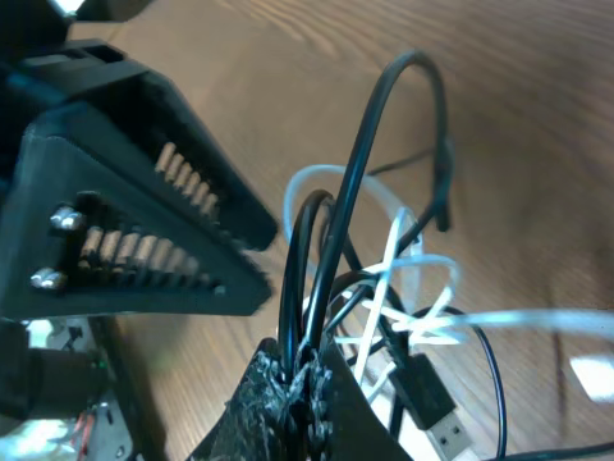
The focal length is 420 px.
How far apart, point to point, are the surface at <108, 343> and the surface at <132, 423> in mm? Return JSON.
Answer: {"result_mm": 98}
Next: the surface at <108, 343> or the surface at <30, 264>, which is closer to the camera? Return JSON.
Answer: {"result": "surface at <30, 264>"}
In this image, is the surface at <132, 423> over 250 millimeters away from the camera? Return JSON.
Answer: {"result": true}
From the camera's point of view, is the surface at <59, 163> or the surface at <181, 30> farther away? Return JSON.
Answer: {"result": "surface at <181, 30>"}
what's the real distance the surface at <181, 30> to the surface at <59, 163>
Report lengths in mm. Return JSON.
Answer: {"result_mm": 588}
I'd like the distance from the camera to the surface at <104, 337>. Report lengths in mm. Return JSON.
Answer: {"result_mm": 435}
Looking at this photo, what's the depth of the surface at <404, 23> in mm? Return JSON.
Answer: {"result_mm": 383}
